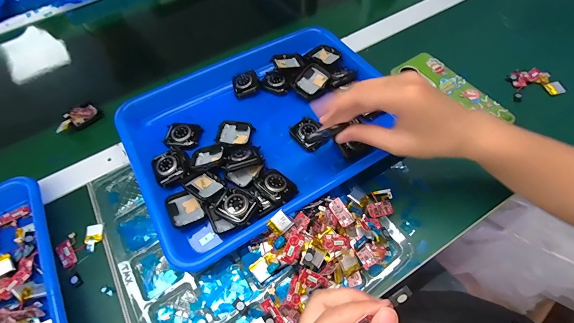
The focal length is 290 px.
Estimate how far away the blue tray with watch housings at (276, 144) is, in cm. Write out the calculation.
Edge pixels: (135, 175), (381, 74)
Actual size ≈ 34.0 cm
Size in the image = √((381 - 135)² + (175 - 74)²) = 266 px
Depth = focal length · actual size / size in the image = 290 · 34.0 / 266 = 37.1 cm
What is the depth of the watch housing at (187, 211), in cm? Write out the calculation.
Edge pixels: (168, 214), (199, 201)
Actual size ≈ 3.7 cm
Size in the image = √((199 - 168)² + (214 - 201)²) = 34 px
Depth = focal length · actual size / size in the image = 290 · 3.7 / 34 = 31.6 cm
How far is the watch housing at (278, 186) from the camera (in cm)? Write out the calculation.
Edge pixels: (260, 173), (291, 199)
Actual size ≈ 4.4 cm
Size in the image = √((291 - 260)² + (199 - 173)²) = 40 px
Depth = focal length · actual size / size in the image = 290 · 4.4 / 40 = 31.9 cm
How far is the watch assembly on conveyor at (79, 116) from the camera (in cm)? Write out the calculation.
Edge pixels: (56, 133), (101, 110)
Actual size ≈ 7.1 cm
Size in the image = √((101 - 56)² + (133 - 110)²) = 51 px
Depth = focal length · actual size / size in the image = 290 · 7.1 / 51 = 40.4 cm
